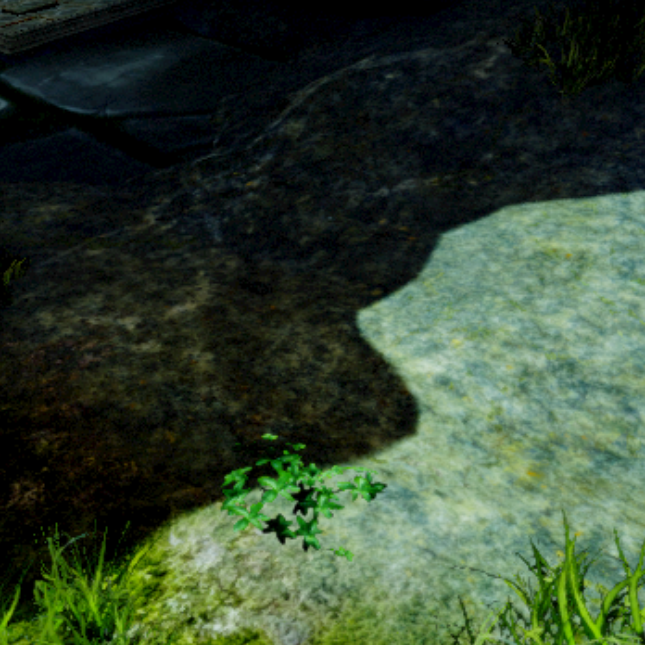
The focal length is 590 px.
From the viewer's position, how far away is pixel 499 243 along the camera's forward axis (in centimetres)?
412

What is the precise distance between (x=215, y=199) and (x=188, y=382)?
2536mm

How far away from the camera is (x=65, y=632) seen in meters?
1.48

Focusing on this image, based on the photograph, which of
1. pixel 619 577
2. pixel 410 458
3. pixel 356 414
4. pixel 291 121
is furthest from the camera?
pixel 291 121

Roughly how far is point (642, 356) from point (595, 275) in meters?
0.70

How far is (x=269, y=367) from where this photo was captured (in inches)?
121

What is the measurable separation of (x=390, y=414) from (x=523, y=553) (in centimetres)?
84

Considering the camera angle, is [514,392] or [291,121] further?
[291,121]

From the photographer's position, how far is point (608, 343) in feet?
10.8

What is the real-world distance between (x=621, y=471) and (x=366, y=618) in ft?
4.52

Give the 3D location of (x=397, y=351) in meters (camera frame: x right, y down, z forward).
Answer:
(0.37, 0.16, 3.20)

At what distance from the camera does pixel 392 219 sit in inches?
178

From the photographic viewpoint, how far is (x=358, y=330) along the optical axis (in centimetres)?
336

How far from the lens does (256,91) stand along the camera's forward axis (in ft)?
22.9

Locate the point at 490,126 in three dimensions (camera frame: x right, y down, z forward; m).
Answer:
(1.28, -1.54, 5.12)

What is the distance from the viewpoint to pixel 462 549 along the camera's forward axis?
217cm

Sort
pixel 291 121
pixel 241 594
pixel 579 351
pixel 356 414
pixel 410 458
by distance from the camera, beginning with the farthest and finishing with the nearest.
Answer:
pixel 291 121 > pixel 579 351 > pixel 356 414 > pixel 410 458 > pixel 241 594

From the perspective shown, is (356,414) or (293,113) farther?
(293,113)

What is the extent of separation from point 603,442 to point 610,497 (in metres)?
0.36

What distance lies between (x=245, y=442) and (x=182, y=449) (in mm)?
280

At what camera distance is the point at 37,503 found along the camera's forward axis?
82.3 inches

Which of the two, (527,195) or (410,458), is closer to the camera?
(410,458)

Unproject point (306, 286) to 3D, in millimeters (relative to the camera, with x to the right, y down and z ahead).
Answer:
(-120, -224, 3849)
